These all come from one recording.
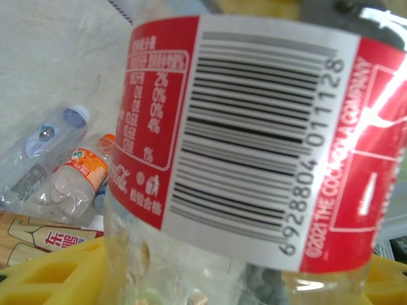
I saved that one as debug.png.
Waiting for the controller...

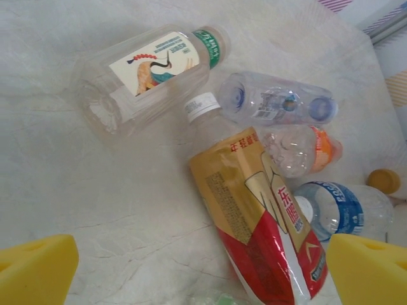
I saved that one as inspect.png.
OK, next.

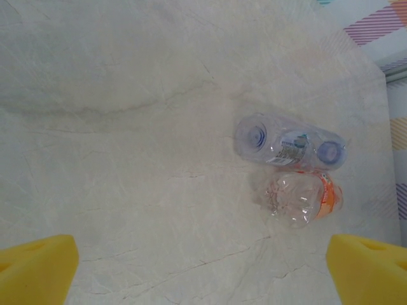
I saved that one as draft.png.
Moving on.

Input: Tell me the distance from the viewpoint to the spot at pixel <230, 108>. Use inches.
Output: about 10.9 in
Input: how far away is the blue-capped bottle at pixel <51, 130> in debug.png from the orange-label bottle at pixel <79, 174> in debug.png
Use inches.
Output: about 4.3 in
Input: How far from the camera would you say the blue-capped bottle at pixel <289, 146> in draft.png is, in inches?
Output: about 9.6 in
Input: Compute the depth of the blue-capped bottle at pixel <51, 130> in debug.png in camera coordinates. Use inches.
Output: about 14.3 in
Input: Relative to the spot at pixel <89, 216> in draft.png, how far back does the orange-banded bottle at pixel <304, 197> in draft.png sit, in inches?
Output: about 2.8 in
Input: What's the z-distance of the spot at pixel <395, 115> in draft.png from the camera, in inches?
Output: about 26.0 in
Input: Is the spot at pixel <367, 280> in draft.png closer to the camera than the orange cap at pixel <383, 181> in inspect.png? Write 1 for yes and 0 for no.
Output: 1
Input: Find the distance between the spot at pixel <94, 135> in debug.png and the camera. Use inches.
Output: about 16.4 in
